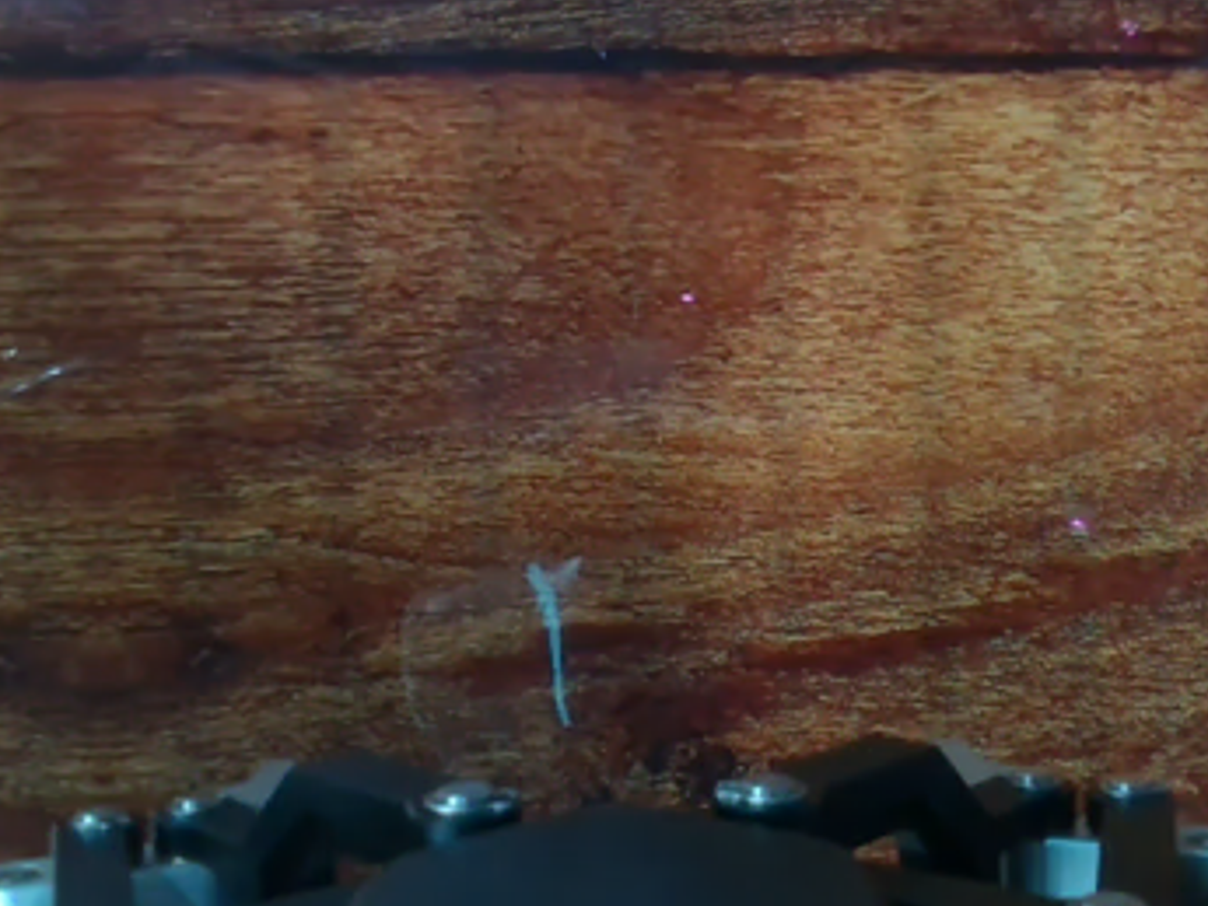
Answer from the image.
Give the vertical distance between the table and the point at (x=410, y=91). roughly 0.0 cm
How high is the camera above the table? roughly 41.7 cm
